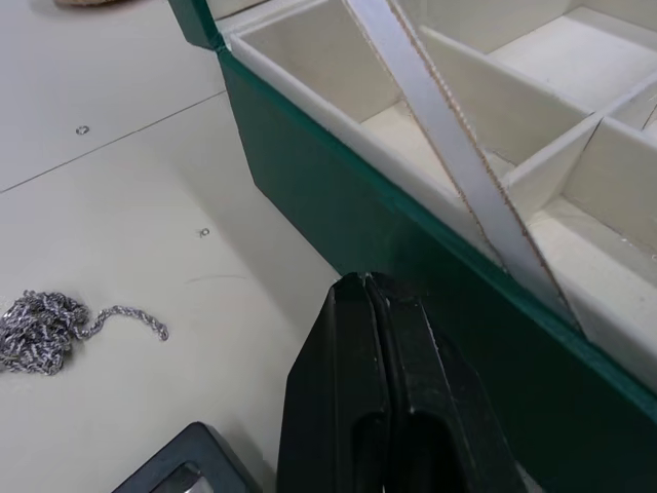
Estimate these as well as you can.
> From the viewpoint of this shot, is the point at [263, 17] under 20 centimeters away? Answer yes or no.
yes
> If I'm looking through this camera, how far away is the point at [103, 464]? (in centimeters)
11.3 centimeters or so.
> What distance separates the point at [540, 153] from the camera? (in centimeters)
It's about 12.1 centimeters away.
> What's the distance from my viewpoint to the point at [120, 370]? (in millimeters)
Close to 129 millimeters.
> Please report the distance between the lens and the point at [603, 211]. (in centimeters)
It's roughly 14.2 centimeters from the lens.
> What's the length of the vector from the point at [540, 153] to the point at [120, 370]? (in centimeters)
Roughly 14.8 centimeters in a straight line.
